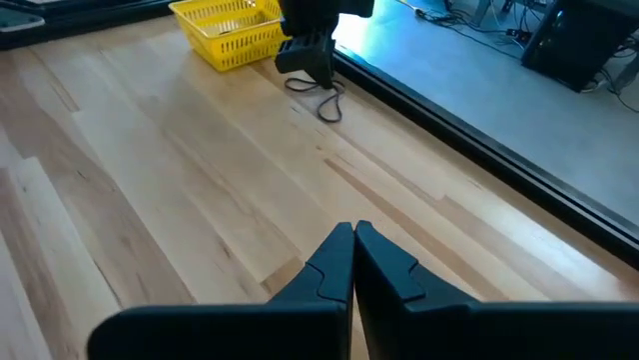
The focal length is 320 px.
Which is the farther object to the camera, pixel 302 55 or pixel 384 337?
pixel 302 55

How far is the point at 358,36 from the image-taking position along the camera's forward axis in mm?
2449

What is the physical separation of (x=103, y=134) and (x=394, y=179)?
31.7 cm

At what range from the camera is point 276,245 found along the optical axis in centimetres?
28.3

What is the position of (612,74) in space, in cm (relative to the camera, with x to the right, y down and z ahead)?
(203.4, -74.9, 227.7)

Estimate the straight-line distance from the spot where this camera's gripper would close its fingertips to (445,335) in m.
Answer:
0.07

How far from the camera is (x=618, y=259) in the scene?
313 millimetres

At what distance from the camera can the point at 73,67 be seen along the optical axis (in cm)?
41.5

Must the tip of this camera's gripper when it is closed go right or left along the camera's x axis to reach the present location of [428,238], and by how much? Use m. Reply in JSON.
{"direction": "right", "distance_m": 0.087}

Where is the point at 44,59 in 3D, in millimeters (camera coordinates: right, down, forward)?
(-369, -158, 420)

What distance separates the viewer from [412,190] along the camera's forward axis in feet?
1.12

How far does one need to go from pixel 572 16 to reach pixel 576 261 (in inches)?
100.30

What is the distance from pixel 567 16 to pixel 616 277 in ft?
8.38

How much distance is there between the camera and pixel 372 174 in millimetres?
350

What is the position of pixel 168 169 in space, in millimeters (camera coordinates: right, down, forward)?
(-158, -11, 324)

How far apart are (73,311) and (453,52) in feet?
8.89

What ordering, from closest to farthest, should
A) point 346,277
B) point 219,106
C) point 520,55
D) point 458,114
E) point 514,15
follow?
point 346,277, point 219,106, point 458,114, point 520,55, point 514,15

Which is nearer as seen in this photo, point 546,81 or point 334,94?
point 334,94

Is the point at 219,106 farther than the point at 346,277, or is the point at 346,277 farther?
the point at 219,106

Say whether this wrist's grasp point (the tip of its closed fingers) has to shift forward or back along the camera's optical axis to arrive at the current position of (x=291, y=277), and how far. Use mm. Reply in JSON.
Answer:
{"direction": "forward", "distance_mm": 157}

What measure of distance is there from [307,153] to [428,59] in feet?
7.43

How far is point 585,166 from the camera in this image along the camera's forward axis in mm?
1736

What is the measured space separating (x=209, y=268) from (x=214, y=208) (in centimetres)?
6.0

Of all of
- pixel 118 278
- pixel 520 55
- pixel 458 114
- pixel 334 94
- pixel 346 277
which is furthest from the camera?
pixel 520 55

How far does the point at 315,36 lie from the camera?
13.76 inches

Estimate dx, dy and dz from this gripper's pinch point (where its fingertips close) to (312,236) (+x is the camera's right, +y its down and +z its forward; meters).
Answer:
(-0.023, 0.032, 0.184)

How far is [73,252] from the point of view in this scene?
0.846ft
